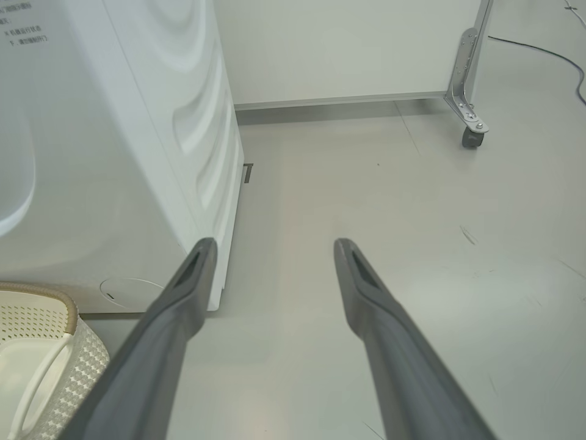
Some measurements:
camera range to the point at <33, 241>	341 mm.
d(the point at <182, 178>, the point at <464, 53>)	857 mm.
measured depth of the point at <464, 53>	858 mm.
